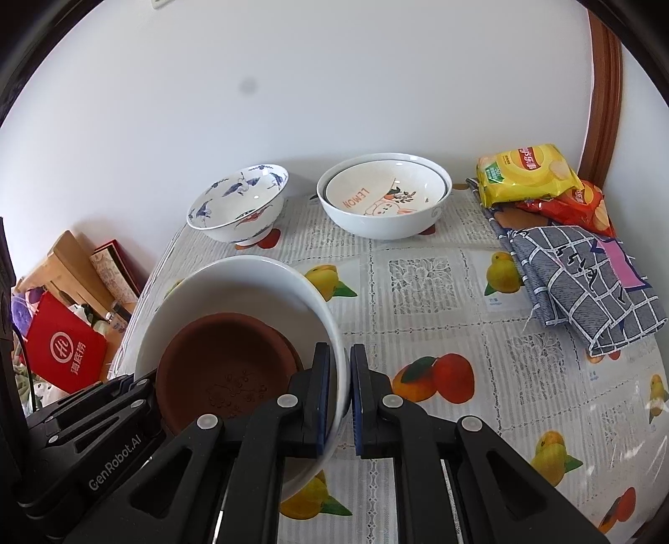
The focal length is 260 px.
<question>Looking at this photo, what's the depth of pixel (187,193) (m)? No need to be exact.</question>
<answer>approx. 0.47 m</answer>
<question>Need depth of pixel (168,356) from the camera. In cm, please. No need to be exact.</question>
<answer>approx. 10 cm</answer>
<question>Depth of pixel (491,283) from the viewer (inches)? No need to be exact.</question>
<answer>approx. 11 in</answer>
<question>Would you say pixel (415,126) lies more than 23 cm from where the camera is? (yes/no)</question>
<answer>yes</answer>
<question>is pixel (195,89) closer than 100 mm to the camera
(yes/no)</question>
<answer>no</answer>
